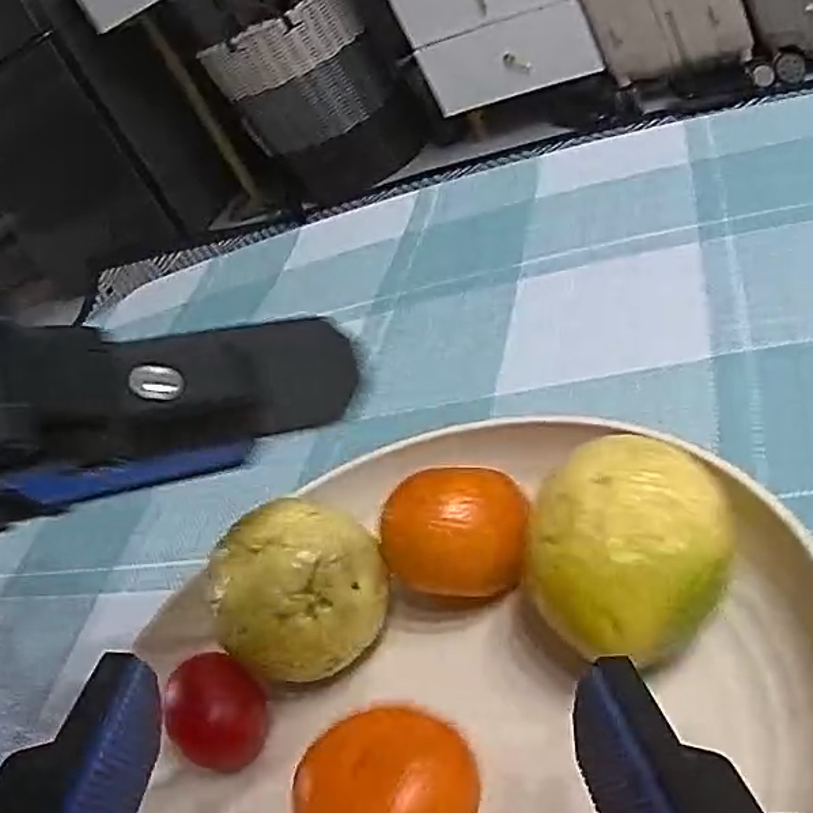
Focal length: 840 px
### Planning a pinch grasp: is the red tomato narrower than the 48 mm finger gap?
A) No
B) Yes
B) Yes

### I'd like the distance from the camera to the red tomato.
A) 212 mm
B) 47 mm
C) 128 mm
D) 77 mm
A) 212 mm

